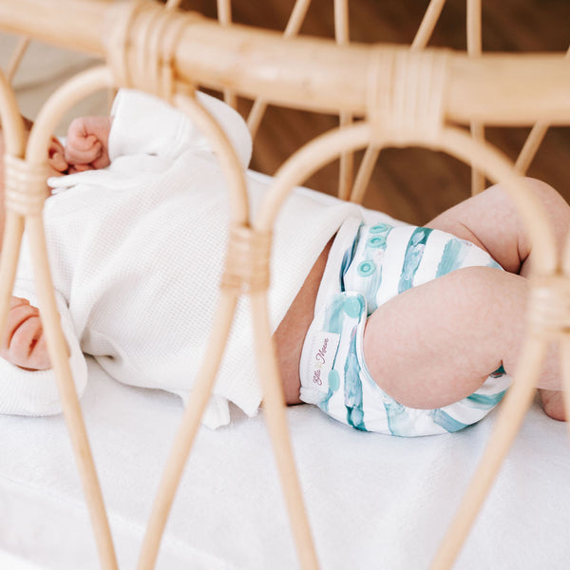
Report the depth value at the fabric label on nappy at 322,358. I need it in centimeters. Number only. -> 78.6
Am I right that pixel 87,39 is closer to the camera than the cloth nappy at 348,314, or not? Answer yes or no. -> yes
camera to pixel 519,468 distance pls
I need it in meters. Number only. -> 0.727
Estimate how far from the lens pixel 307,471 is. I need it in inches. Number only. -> 28.4
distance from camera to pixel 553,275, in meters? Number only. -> 0.489
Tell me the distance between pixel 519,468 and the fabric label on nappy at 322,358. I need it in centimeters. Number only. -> 15.5
